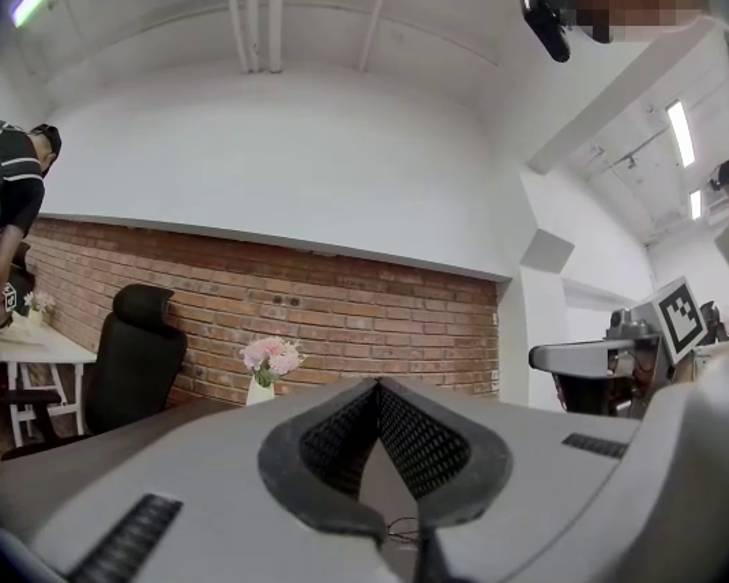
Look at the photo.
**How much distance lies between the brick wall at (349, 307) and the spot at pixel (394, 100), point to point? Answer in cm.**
152.0

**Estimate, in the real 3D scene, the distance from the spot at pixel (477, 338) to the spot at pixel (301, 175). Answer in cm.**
121.8

